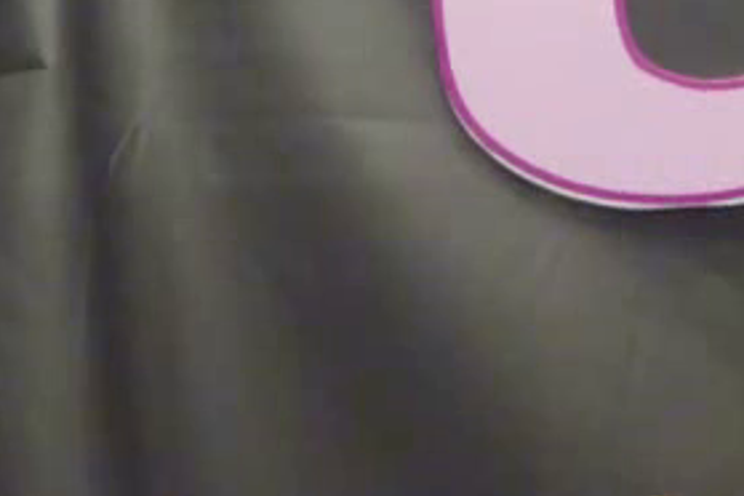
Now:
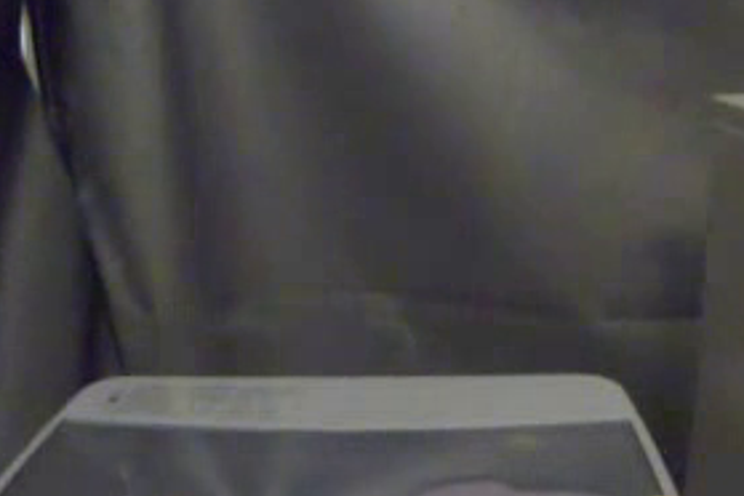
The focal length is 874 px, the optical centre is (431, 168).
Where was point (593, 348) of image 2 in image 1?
out of view
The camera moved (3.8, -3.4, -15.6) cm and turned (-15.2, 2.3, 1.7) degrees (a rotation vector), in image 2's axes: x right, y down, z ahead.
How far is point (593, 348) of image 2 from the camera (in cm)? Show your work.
Match in image 1: out of view, so can't triangulate
Depth: about 68.7 cm
